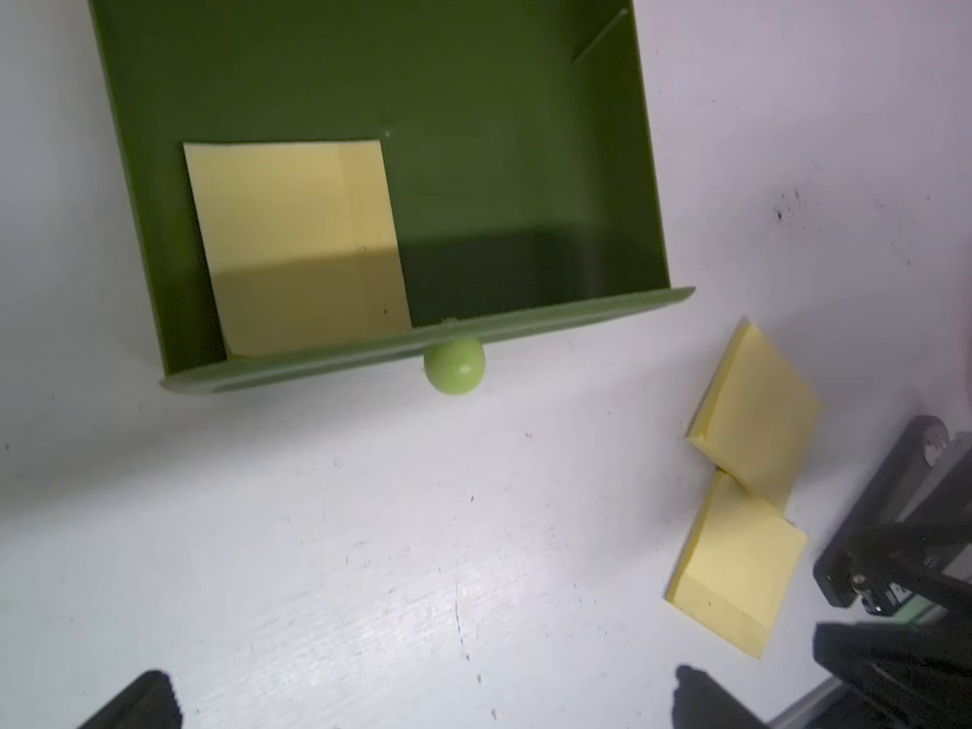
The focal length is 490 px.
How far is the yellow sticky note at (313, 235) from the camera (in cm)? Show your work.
True size ≈ 7.7 cm
Opposite edges: (206, 253), (392, 222)
Size in the image = √((392 − 206)² + (253 − 222)²) = 189 px
Distance from the camera = focal length × true size / size in the image = 490 × 7.7 / 189 = 20.0 cm
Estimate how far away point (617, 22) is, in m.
0.204
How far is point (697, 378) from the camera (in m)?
0.280
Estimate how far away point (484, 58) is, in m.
0.231
